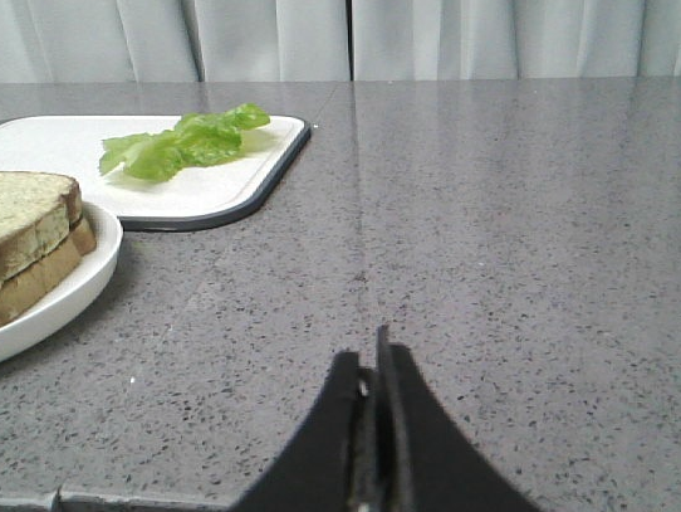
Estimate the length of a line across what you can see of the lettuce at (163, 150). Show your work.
Actual span ~ 13.8 cm
Endpoints: (101, 170), (269, 119)
Span in pixels = sqrt((269 - 101)**2 + (170 - 119)**2) = 176 px
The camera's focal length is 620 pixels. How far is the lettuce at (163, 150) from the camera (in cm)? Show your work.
Depth = focal length * actual span / span in pixels = 620 * 13.8 / 176 = 48.6 cm
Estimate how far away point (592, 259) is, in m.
0.334
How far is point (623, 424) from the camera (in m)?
0.223
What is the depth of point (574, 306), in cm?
29.4
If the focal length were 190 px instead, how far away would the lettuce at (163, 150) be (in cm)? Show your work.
Depth = focal length * actual span / span in pixels = 190 * 13.8 / 176 = 14.9 cm
